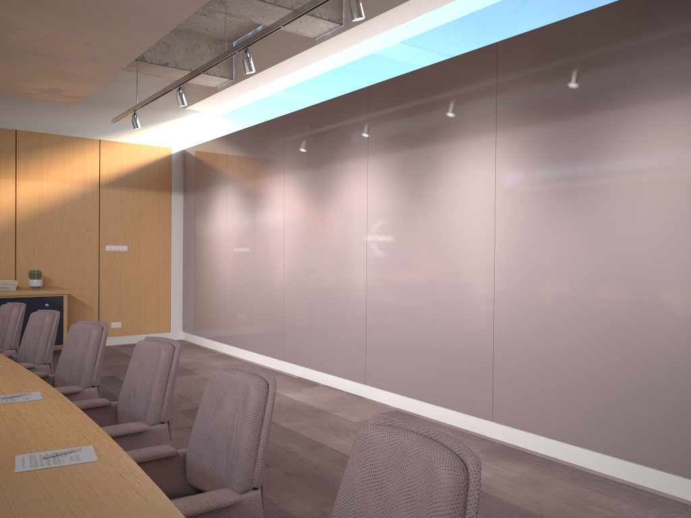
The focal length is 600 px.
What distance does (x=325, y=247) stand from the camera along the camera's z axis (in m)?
6.39

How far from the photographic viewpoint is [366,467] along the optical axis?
1.62 m

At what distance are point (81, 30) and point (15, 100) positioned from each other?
4.33m

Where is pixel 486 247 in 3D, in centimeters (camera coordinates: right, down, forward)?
(109, -9, 465)

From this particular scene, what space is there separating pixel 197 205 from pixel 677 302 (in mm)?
7074

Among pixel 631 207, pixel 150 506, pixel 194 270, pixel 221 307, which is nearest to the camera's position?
pixel 150 506

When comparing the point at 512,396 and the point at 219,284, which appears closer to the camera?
the point at 512,396

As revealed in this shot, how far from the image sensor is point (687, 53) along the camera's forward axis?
347 centimetres

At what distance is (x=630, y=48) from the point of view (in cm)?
374

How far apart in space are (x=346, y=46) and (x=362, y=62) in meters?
0.33

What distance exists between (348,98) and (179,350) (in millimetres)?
3857

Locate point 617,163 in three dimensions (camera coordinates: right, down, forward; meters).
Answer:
(1.73, -0.61, 3.81)

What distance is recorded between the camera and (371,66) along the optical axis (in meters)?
6.30

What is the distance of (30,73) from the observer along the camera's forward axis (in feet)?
18.7

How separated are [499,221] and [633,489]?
6.58 ft

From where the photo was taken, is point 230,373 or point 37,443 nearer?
point 37,443

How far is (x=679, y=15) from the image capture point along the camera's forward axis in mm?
3506

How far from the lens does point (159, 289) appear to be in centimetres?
934

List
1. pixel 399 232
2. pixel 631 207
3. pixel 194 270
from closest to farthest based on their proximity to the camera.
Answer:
pixel 631 207 → pixel 399 232 → pixel 194 270

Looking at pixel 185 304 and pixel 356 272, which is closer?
pixel 356 272

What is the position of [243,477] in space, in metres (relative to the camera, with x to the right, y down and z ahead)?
(-0.35, 0.76, 2.07)

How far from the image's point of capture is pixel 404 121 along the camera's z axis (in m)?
5.40

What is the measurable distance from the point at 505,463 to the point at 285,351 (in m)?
3.51
